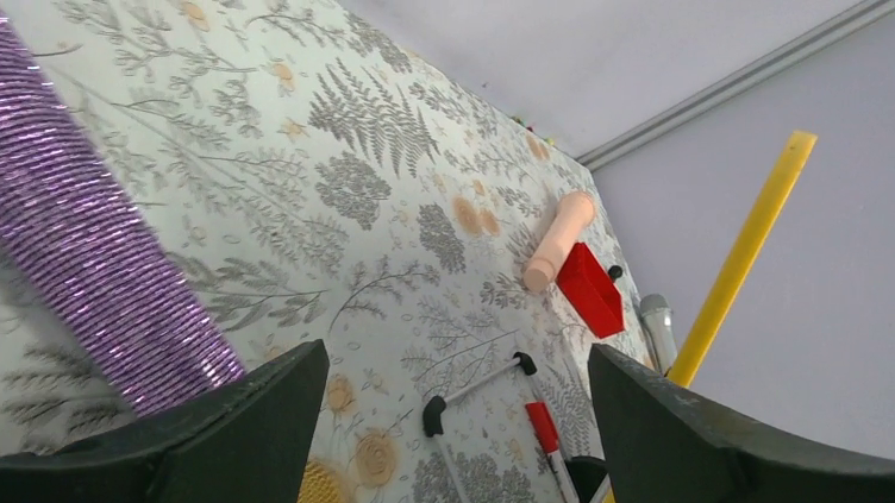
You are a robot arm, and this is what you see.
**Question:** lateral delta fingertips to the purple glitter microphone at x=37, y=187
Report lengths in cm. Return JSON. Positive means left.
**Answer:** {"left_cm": 12.7}

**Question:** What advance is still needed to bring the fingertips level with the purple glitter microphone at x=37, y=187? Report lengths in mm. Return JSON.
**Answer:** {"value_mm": 41}

